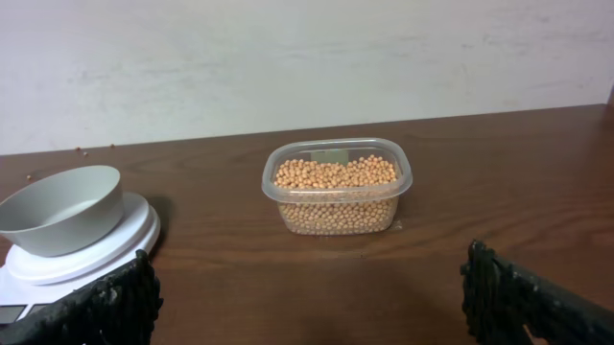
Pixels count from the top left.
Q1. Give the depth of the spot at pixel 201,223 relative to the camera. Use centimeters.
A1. Around 39.8 centimeters.

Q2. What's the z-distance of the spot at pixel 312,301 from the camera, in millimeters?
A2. 282 millimeters from the camera.

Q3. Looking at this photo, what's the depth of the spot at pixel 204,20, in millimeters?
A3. Close to 527 millimeters.

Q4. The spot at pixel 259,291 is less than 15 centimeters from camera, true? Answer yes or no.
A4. no

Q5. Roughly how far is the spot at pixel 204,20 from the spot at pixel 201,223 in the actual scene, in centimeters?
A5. Estimated: 35.1 centimeters.

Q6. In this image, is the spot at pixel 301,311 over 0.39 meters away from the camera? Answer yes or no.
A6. no

